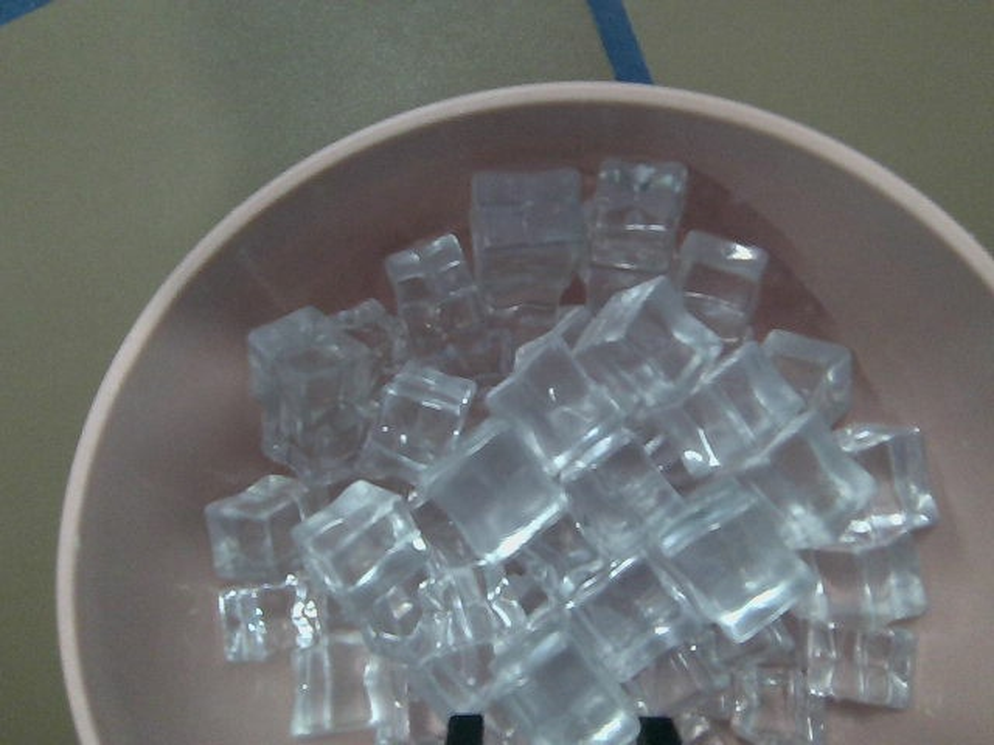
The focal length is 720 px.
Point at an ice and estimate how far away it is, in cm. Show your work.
Pixel: (816, 365)
Edge pixels: (791, 332), (851, 406)
Apparent span = √((851 − 791)² + (406 − 332)²) = 95 px
Physical span ≈ 2.4 cm
Distance = focal length × physical span / apparent span = 720 × 2.4 / 95 = 18.2 cm
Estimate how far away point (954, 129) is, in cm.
21.6
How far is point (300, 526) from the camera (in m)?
0.180
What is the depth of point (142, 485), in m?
0.155
